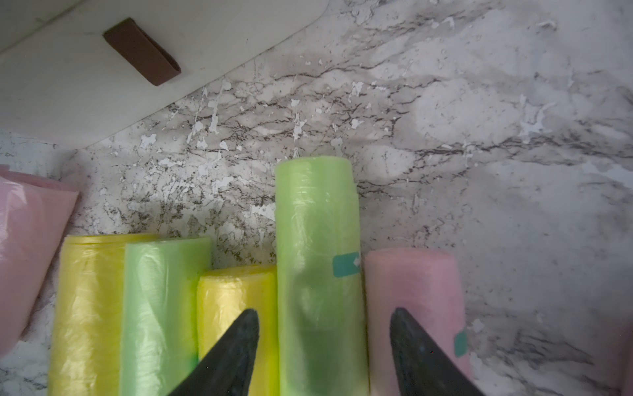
Input: For someone standing in front of the camera and facing it, is the pink roll at 414,284 to their right or left?
Output: left
Input: If the yellow roll at 236,294 were packed so it is in the same image column as the pink roll at 414,284, would that mean pushing it left?
Output: no
